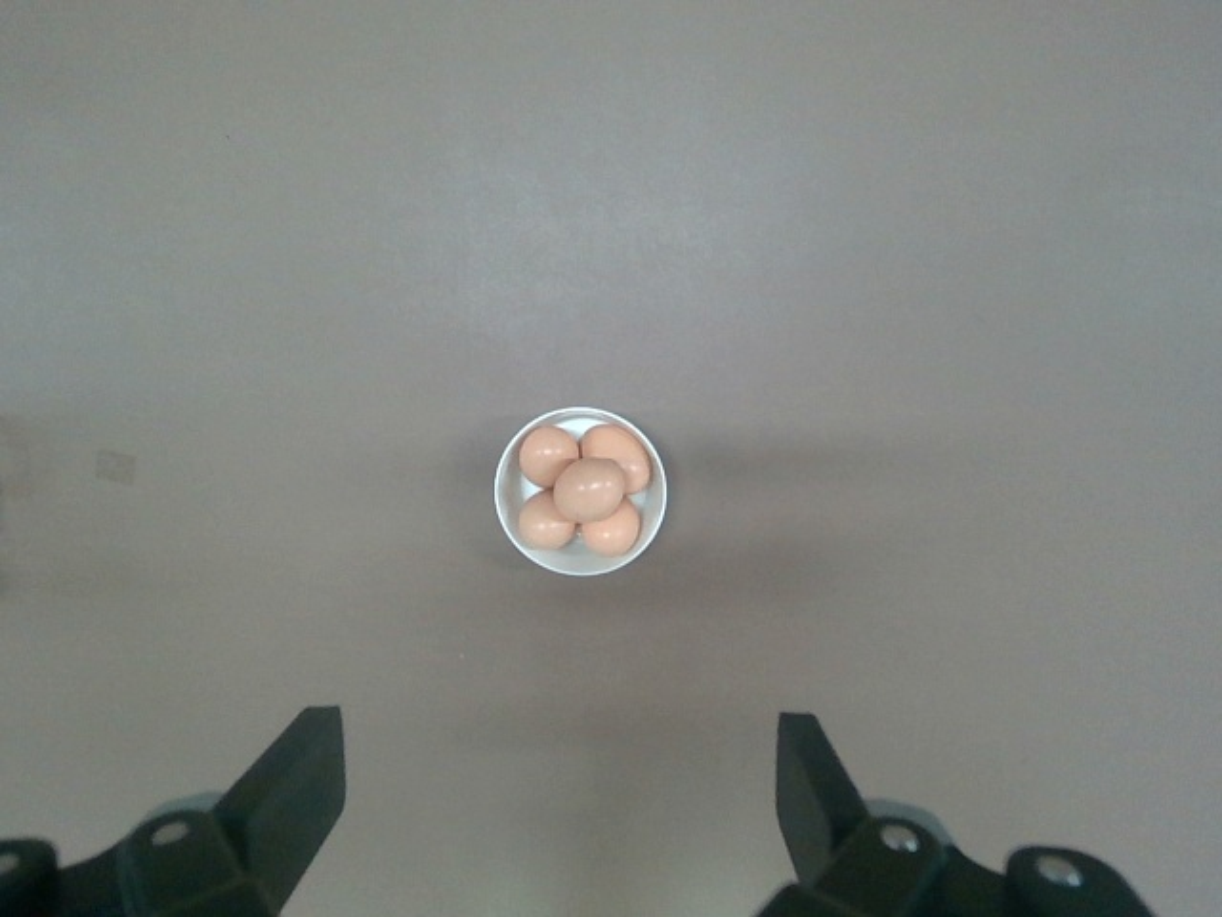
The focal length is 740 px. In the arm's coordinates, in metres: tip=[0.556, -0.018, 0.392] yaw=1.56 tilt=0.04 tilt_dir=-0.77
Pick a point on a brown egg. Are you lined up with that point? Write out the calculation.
Brown egg: pixel (604, 440)
Where the gripper would land: (610, 474)
Gap right in the picture ≈ -0.004 m
Gap up in the picture ≈ 0.021 m
Picture right, in the arm's axes = (cos(yaw), sin(yaw)) = (cos(1.56), sin(1.56)) = (0.011, 1.000)
Picture up, in the arm's axes = (-sin(yaw), cos(yaw)) = (-1.000, 0.011)
Move = gap right × picture right + gap up × picture up = -0.004 × (0.011, 1.000) + 0.021 × (-1.000, 0.011) = (-0.021, -0.004) m
New position = tip + move = (0.556, -0.018) + (-0.021, -0.004) = (0.535, -0.022) m
Length of the move = √((-0.021)² + (-0.004)²) = 0.021 m
Lined up (within 0.02 m)? 0.021 ≥ 0.02, so no
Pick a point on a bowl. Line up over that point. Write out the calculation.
Bowl: pixel (575, 558)
Where the gripper would land: (610, 474)
Gap right in the picture ≈ -0.025 m
Gap up in the picture ≈ -0.062 m
Picture right, in the arm's axes = (cos(yaw), sin(yaw)) = (cos(1.56), sin(1.56)) = (0.011, 1.000)
Picture up, in the arm's axes = (-sin(yaw), cos(yaw)) = (-1.000, 0.011)
Move = gap right × picture right + gap up × picture up = -0.025 × (0.011, 1.000) + (-0.062) × (-1.000, 0.011) = (0.062, -0.026) m
New position = tip + move = (0.556, -0.018) + (0.062, -0.026) = (0.618, -0.044) m
Length of the move = √(0.062² + (-0.026)²) = 0.067 m
Lined up to begin with (within 0.02 m)? 0.067 ≥ 0.02, so no
